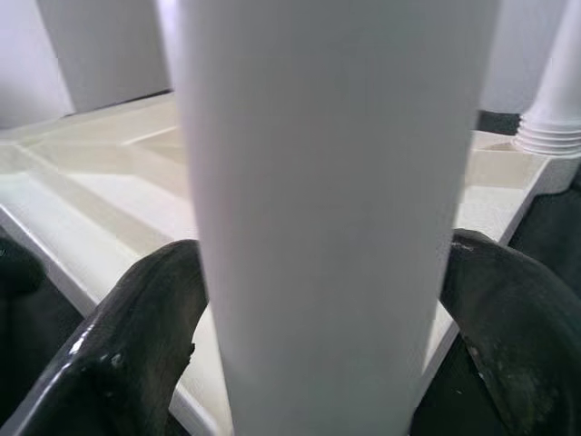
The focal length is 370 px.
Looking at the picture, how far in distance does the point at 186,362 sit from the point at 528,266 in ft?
0.25

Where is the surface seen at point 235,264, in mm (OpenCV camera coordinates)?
(-9, 8, 61)

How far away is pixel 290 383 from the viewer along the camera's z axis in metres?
0.07

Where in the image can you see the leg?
[327,182]

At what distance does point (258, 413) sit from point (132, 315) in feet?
0.11

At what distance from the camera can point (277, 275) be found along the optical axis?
0.198ft

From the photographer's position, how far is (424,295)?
73mm

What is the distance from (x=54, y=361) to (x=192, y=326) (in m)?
0.03

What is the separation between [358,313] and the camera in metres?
0.06

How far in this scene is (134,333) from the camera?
0.214 ft

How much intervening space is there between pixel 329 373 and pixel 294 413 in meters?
0.01

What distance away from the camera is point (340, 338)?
0.213 ft

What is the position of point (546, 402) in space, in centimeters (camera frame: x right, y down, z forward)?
(4.3, 3.2, 6.2)

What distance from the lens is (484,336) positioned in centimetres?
7.0

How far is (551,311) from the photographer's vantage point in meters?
0.07
